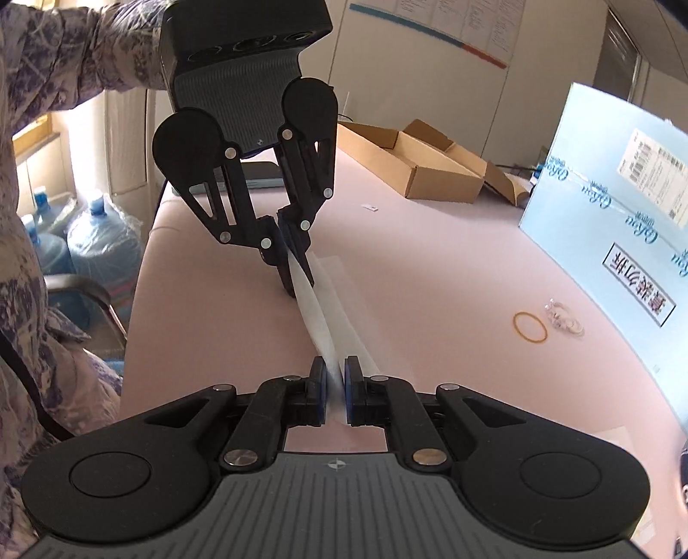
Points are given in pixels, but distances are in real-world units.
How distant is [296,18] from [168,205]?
26.1 cm

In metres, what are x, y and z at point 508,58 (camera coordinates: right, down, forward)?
(1.163, -1.525, 1.485)

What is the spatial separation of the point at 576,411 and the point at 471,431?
21.3cm

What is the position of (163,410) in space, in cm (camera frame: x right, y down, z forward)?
(-4.5, 3.3, 7.3)

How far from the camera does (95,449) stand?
4.7 centimetres

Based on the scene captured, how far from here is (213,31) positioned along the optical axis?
9.7cm

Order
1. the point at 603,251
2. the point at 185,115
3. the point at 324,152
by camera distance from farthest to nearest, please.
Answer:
the point at 603,251 → the point at 324,152 → the point at 185,115

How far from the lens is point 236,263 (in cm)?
25.3

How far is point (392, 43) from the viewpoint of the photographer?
1.328m

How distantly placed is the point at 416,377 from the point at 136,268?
1.033 meters

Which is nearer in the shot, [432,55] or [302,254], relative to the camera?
[302,254]

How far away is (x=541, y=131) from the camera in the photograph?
195.0cm

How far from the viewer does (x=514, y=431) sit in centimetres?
5.8

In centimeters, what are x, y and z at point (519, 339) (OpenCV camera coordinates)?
(16.0, 4.5, 24.2)

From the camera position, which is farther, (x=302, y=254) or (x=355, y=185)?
(x=355, y=185)

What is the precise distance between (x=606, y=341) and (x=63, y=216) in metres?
1.424

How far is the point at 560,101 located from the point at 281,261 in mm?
2867

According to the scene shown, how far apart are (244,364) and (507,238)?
0.403 metres

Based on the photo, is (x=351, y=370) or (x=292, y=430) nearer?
(x=351, y=370)

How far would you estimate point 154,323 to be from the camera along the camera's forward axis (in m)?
0.188

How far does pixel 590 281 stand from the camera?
33.6cm

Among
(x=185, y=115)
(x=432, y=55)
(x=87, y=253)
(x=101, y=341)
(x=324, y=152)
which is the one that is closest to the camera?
(x=185, y=115)

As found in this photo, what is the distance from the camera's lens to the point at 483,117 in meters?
1.771
